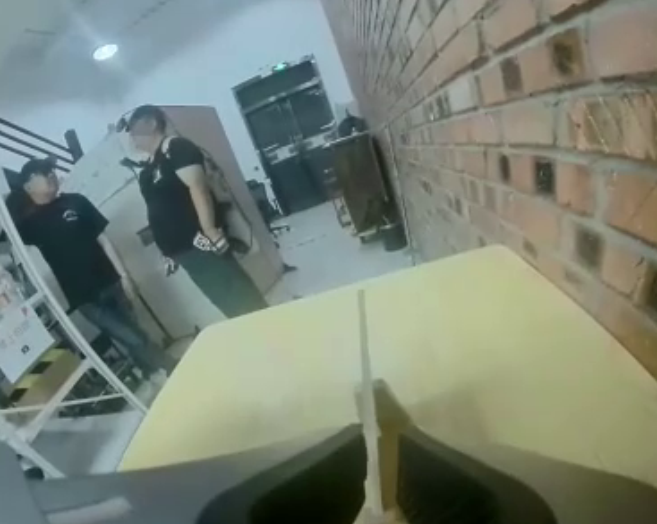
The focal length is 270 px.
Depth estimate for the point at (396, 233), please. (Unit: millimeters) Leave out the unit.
2378
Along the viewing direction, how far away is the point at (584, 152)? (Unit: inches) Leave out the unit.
6.6
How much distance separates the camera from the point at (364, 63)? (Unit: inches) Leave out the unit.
59.6
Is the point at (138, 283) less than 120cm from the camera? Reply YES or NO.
NO.
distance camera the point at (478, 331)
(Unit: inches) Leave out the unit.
10.3
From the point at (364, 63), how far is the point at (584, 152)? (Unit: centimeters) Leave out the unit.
176.4
